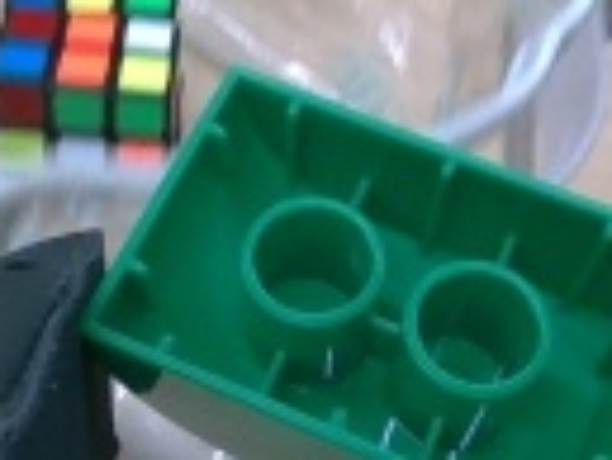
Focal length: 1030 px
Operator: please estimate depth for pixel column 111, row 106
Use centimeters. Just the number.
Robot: 31.0
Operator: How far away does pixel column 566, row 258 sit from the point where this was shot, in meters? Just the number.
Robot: 0.092
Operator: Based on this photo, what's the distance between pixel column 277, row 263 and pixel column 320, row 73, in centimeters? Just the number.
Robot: 32.3
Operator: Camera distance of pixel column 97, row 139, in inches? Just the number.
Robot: 12.5
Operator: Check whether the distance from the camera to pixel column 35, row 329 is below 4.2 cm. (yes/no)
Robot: no
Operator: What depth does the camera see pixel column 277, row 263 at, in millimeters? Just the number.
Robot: 92
